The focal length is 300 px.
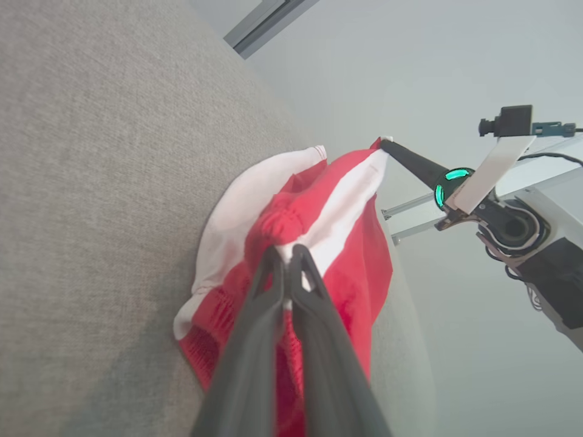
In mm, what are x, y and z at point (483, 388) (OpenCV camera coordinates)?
(572, 506, 887)

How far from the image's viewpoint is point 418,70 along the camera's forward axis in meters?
0.73

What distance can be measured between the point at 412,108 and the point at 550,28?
1.134 feet

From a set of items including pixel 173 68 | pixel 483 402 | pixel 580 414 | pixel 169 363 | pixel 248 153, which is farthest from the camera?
pixel 483 402

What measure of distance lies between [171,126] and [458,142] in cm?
105.8

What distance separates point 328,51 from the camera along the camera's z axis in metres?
0.65

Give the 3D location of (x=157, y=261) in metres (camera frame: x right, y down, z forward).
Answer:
(-0.069, 0.022, 0.154)

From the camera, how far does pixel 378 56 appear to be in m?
0.68

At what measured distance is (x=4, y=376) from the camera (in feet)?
0.30

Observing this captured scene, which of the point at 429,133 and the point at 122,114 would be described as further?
the point at 429,133

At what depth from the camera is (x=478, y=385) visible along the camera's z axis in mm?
895

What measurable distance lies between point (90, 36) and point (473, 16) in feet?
2.47

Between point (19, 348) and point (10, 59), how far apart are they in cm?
12.1

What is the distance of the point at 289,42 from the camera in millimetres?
623

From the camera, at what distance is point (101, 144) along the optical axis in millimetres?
148

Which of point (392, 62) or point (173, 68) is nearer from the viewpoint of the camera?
point (173, 68)

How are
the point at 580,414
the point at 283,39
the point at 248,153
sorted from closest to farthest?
1. the point at 248,153
2. the point at 283,39
3. the point at 580,414

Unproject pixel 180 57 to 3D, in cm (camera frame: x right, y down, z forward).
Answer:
(-8.8, -12.7, 23.0)

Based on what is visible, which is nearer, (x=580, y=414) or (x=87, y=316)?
(x=87, y=316)

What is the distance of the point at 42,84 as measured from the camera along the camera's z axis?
0.13m

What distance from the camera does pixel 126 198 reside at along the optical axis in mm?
151

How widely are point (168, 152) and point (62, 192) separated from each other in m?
0.07

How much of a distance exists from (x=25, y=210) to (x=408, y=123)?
0.95m
